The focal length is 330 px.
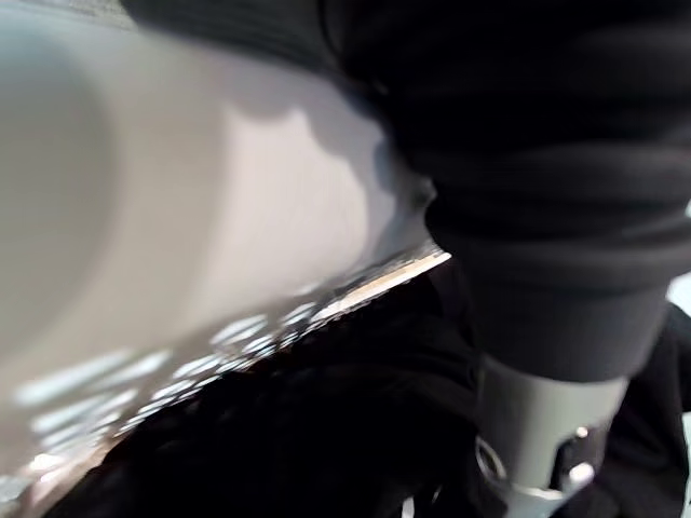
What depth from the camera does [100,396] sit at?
0.062 metres

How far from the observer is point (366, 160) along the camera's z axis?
0.061m

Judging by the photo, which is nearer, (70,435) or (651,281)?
(651,281)

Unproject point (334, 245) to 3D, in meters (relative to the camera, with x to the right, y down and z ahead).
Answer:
(-0.004, -0.006, 0.070)

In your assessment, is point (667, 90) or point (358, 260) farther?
point (358, 260)

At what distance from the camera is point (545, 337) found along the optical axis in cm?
6.1

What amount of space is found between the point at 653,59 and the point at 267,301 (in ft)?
0.224

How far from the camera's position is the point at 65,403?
5.8 cm

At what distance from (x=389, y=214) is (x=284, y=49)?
3.8cm

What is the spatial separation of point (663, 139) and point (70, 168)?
0.227ft

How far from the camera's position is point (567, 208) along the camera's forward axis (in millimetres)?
48

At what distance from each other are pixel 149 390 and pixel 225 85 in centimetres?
6.5

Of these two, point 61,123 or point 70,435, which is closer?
point 61,123

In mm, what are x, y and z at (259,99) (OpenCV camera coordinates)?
(-13, -24, 45)

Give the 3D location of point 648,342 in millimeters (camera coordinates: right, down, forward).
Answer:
(55, 13, 60)

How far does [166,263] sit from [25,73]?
0.025m

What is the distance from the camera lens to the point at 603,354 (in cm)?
5.9

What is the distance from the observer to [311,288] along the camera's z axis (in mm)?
76

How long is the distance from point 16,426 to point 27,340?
0.097 feet

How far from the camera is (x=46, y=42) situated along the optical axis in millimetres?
33

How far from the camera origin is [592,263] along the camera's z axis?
0.050 meters
